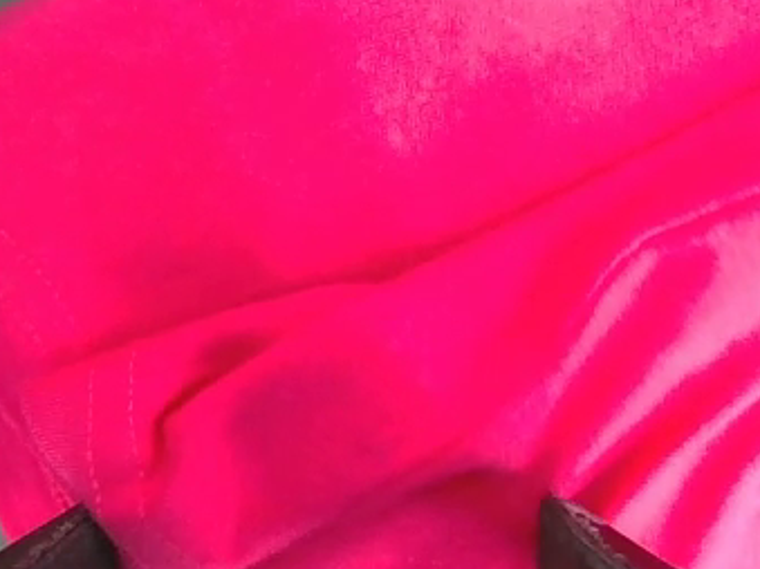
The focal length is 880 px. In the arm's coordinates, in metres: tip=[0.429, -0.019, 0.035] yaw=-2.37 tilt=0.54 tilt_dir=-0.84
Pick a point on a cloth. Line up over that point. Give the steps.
Cloth: at (400, 207)
Where the gripper would land: (324, 523)
Offset right in the image ≈ 0.012 m
Offset up in the image ≈ 0.052 m
Image right, in the arm's axes = (cos(yaw), sin(yaw)) = (cos(-2.37), sin(-2.37)) = (-0.717, -0.697)
Image up, in the arm's axes = (-sin(yaw), cos(yaw)) = (0.697, -0.717)
Move = offset right × image right + offset up × image up = 0.012 × (-0.717, -0.697) + 0.052 × (0.697, -0.717) = (0.028, -0.046) m
New position = tip + move = (0.429, -0.019) + (0.028, -0.046) = (0.457, -0.065) m
Length of the move = √(0.028² + (-0.046)²) = 0.054 m
Lined up already (within 0.02 m)? 0.054 ≥ 0.02, so no
